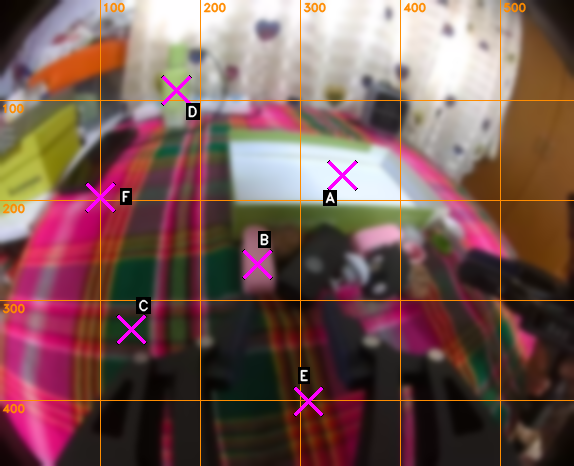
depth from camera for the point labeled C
4.2 inches

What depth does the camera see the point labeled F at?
6.8 inches

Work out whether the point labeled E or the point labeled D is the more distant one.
the point labeled D

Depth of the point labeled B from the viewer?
5.3 inches

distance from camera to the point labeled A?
10.6 inches

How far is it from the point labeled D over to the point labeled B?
12.3 inches

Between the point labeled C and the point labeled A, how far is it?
10.9 inches

